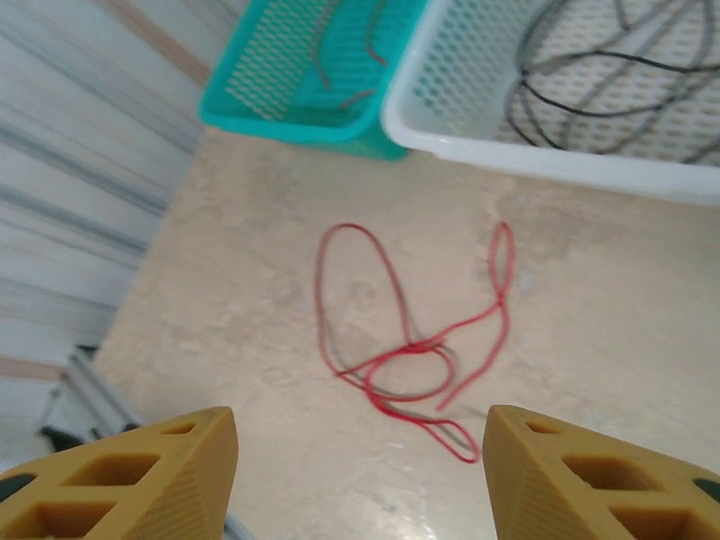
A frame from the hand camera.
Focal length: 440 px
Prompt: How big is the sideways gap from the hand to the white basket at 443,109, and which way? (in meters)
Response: right 0.067

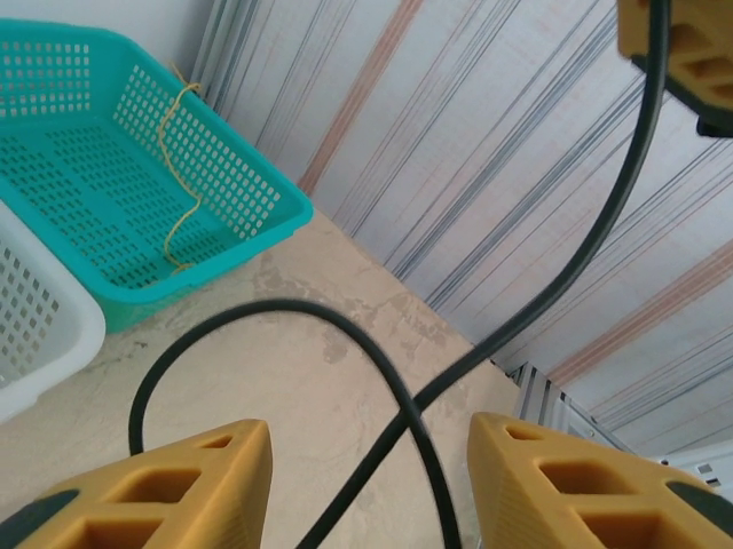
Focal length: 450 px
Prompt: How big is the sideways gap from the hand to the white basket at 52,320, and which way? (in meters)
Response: left 0.214

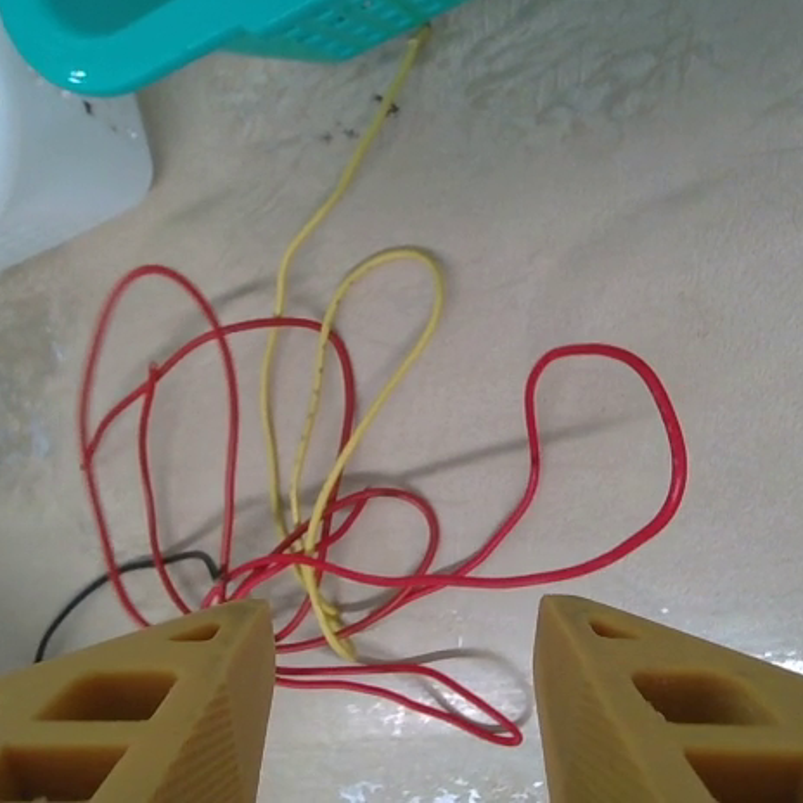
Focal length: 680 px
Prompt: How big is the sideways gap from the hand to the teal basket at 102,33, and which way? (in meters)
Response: left 0.072

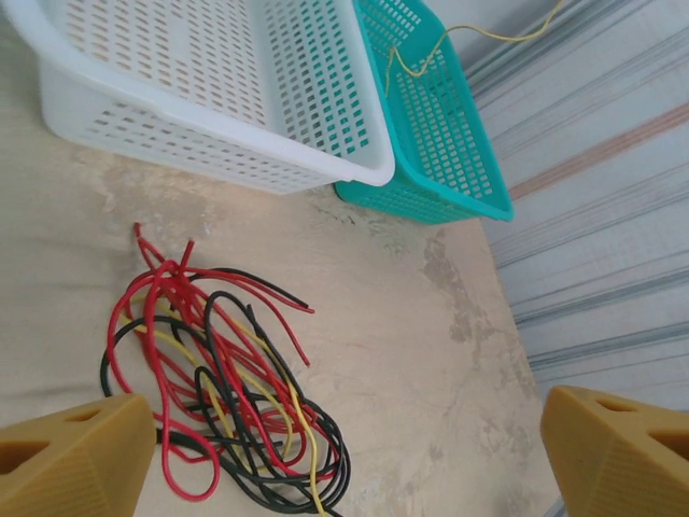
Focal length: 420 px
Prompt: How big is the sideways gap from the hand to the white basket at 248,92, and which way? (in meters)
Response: left 0.093

